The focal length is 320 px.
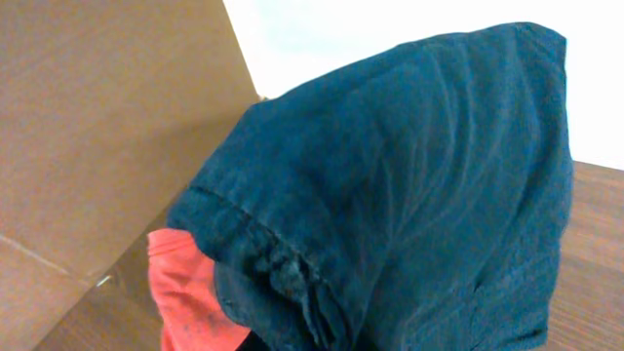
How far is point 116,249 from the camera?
44.7cm

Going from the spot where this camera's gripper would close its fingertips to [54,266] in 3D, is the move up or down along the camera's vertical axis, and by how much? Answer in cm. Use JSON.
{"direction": "down", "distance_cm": 7.7}

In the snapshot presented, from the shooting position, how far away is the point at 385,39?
0.426m

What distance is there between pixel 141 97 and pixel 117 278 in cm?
25.0

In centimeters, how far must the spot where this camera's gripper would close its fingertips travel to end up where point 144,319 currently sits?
38.6

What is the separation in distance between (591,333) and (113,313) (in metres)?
0.527

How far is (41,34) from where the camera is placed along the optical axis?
316mm

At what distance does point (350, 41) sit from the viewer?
0.455m

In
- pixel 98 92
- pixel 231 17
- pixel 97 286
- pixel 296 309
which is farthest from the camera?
pixel 231 17

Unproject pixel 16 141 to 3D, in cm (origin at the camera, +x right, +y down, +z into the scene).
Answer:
(-30.4, -3.5, 32.1)

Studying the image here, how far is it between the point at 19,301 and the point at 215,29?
0.435 metres

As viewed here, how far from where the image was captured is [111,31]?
1.202 feet

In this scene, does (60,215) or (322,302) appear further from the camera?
(60,215)

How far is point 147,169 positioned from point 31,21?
208 mm

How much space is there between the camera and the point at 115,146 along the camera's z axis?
0.408 m

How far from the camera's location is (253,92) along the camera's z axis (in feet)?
1.958

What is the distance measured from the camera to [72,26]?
1.100ft

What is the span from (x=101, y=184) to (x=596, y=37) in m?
0.582

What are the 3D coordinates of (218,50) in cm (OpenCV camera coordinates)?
(-15.0, -20.1, 50.2)

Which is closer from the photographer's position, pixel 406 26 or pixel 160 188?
pixel 406 26

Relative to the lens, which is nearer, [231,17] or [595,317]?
[595,317]

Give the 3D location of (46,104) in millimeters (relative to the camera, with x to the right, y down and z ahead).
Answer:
(-284, -76, 333)

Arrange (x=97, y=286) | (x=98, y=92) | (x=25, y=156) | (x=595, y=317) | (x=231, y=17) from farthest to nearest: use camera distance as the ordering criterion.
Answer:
(x=231, y=17) > (x=97, y=286) > (x=98, y=92) > (x=25, y=156) > (x=595, y=317)

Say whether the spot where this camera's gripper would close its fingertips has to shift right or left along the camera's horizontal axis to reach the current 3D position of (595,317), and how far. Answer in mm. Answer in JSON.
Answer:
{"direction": "right", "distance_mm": 272}

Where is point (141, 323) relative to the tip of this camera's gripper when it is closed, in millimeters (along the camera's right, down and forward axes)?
(-209, 147, 290)

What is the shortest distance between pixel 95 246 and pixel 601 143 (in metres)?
0.661

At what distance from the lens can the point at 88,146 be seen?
1.245 feet
